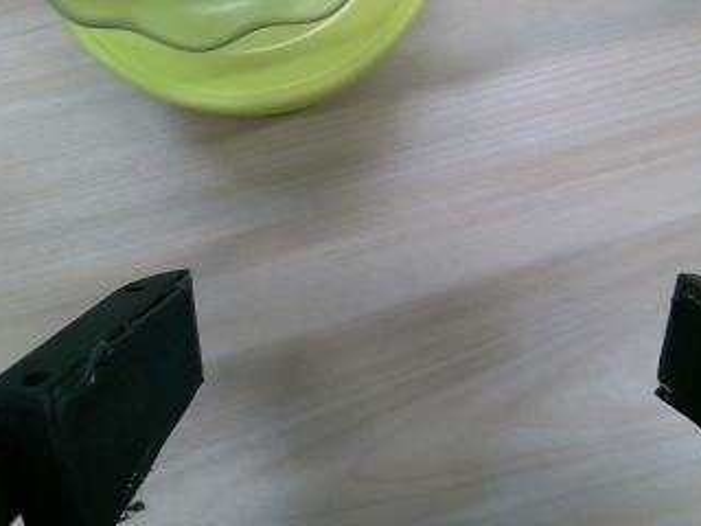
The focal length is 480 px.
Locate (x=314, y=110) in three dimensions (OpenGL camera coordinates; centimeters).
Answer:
(-1.0, 4.3, -13.6)

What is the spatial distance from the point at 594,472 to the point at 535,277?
5.4cm

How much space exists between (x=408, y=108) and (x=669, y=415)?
11.2 centimetres

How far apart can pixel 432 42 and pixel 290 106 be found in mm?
59

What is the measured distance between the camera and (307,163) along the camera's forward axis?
134mm

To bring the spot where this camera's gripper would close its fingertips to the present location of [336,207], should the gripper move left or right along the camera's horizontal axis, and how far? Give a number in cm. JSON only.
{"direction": "left", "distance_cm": 2.2}

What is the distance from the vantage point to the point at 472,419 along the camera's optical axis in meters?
0.125

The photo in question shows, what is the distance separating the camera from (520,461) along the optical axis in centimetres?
12.3

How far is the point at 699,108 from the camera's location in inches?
5.29

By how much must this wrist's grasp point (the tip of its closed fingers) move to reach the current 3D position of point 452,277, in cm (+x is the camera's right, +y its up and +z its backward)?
(1.0, 0.4, -1.7)

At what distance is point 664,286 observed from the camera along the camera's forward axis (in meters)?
0.128

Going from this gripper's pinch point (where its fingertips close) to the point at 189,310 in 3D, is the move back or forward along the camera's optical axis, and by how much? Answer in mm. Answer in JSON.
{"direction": "back", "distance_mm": 23}

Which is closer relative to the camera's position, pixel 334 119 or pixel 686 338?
pixel 686 338

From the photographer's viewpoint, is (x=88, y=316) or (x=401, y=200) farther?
(x=401, y=200)

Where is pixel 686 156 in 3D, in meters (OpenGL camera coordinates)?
(0.099, 0.031, -0.133)

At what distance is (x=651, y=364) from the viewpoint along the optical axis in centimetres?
12.5

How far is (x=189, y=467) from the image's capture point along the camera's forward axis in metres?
0.125

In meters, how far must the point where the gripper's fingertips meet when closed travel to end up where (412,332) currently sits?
0.019

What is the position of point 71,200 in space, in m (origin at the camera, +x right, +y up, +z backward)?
(-0.075, 0.017, -0.133)

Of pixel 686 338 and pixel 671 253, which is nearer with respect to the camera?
pixel 686 338

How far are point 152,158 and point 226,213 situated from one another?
0.026m

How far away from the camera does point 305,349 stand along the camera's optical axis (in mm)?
128

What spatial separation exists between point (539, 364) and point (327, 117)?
9.1 cm

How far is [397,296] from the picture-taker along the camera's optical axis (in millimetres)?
129
